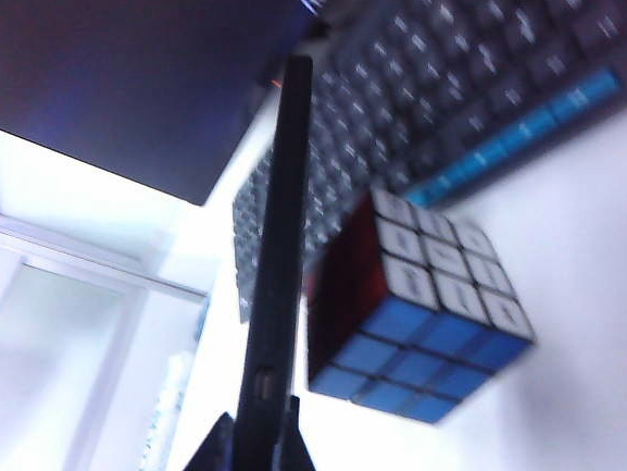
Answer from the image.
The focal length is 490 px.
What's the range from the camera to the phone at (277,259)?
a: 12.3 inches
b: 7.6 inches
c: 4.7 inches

c

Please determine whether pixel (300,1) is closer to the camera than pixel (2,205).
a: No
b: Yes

b

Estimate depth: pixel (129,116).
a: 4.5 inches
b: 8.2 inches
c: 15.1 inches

c

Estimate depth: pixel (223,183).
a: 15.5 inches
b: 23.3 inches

b

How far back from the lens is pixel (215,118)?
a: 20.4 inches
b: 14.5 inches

b

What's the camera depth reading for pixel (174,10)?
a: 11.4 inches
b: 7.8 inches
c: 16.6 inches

a

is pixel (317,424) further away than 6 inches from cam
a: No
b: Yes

b

